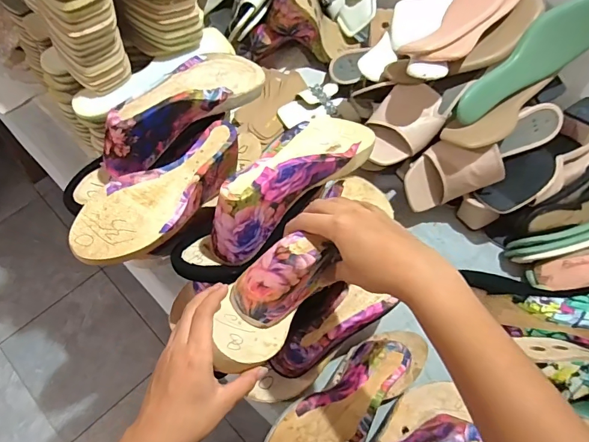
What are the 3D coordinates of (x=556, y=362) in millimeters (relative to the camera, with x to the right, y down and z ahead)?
(301, 170, 515)

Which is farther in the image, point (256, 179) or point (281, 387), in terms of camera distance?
point (281, 387)

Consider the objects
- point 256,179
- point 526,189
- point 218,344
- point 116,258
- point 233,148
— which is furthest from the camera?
point 526,189

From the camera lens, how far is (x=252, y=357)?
1.144ft

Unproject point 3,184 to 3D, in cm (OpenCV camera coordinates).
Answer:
(-109.6, -13.8, 137.0)

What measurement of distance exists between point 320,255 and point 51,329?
4.034 feet

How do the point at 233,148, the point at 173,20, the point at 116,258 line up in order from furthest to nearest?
the point at 173,20 > the point at 233,148 > the point at 116,258

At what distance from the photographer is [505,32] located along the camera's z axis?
67.0 centimetres

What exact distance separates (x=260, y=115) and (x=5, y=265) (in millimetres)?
1261

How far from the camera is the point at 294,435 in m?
0.425

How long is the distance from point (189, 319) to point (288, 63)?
67.5 cm

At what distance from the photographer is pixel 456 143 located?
25.24 inches

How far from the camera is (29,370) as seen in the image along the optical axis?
114.7 centimetres

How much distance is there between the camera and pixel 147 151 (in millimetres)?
484

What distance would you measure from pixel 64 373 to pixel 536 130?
134.0 cm

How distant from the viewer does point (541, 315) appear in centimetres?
57.8

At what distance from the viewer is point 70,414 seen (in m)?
1.113

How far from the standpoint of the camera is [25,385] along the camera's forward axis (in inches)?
44.30

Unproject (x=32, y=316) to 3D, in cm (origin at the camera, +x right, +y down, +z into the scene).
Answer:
(-89.5, 32.4, 122.6)

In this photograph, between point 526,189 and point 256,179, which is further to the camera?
point 526,189

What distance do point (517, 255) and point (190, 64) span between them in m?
0.561

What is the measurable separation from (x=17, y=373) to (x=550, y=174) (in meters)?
1.452
